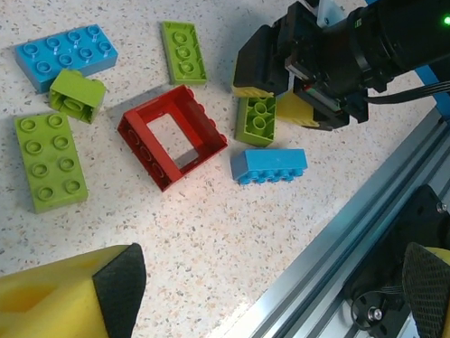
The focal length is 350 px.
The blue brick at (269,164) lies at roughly 30.8 cm from the camera.
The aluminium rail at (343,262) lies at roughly 34.9 cm from the camera.
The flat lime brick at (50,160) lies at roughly 23.4 cm from the camera.
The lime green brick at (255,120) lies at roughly 33.1 cm from the camera.
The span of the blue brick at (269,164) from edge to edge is 2.9 cm.
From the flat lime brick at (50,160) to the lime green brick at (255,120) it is 16.8 cm.
